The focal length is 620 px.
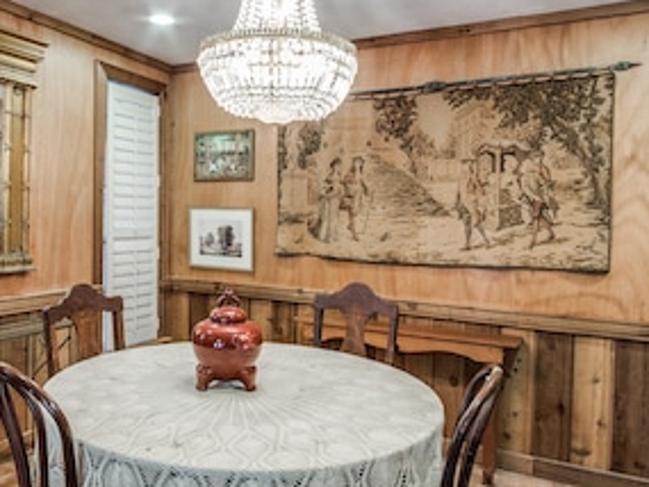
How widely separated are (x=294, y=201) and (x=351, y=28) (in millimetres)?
1108

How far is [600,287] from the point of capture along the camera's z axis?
11.2ft

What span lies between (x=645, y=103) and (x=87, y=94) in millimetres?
3007

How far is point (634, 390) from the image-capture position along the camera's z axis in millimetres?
3379

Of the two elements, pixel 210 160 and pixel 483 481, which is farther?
pixel 210 160

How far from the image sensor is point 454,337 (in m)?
3.48

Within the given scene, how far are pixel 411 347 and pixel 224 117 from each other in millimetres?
1965

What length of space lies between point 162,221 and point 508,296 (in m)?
2.33

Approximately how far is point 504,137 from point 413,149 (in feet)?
1.61

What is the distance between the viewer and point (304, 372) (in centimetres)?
232

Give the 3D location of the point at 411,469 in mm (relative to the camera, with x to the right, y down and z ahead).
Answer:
(204, 574, 1661)

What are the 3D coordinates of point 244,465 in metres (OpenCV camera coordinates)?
(-0.19, 0.51, 1.44)

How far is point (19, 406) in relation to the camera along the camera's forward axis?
3049 mm

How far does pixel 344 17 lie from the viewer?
3406 millimetres

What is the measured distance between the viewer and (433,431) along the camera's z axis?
1.80 meters

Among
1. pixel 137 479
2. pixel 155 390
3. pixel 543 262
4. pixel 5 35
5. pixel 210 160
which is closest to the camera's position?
pixel 137 479

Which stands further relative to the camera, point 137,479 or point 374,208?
point 374,208

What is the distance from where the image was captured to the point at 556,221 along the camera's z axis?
11.3ft

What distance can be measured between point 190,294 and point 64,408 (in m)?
2.59

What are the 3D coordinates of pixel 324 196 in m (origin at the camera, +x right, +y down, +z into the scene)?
(-0.03, -0.30, 3.93)

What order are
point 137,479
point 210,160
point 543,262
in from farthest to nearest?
point 210,160, point 543,262, point 137,479

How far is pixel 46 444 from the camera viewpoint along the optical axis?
154 cm

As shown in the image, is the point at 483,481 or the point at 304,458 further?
the point at 483,481
